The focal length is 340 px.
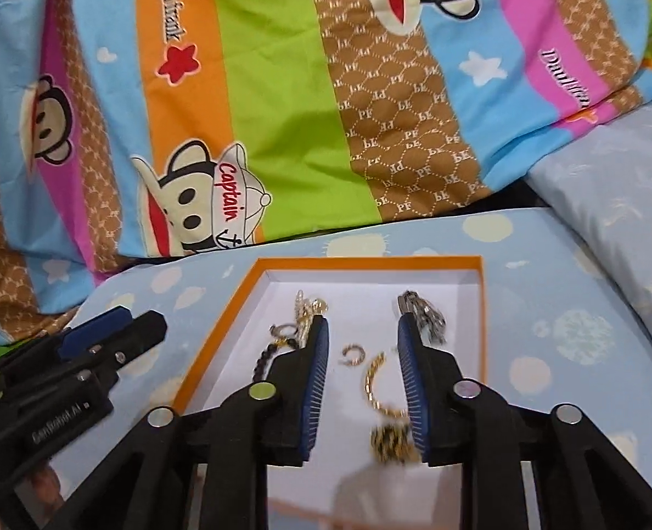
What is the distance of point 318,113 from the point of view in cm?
39.8

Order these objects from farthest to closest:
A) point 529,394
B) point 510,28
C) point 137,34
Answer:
point 137,34
point 510,28
point 529,394

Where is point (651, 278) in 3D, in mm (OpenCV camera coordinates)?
(238, 16, 164)

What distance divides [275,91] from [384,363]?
1.185ft

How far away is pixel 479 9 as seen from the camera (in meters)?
0.351

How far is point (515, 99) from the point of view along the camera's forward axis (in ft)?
1.162

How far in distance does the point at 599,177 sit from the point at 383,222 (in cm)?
26.0

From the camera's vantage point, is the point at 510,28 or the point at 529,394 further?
the point at 510,28

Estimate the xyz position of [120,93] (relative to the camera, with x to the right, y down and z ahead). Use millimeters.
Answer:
(-324, -252, 402)

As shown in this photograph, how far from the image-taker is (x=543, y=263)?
0.257 metres

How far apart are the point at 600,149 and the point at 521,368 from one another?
0.296m

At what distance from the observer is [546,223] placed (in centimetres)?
29.4

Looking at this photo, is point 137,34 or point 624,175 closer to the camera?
point 624,175

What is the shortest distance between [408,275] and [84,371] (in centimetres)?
24.5

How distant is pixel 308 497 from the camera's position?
175mm

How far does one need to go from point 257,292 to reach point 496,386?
0.226 meters

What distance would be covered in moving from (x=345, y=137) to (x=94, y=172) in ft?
1.547

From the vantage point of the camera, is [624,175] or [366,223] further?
[366,223]

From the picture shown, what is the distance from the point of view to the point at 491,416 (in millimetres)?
64

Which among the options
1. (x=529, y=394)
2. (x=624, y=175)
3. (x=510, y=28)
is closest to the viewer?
(x=529, y=394)

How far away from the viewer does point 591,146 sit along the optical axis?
0.296 m

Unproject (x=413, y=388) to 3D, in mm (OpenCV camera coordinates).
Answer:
(23, 33, 85)

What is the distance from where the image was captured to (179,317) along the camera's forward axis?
1.117ft
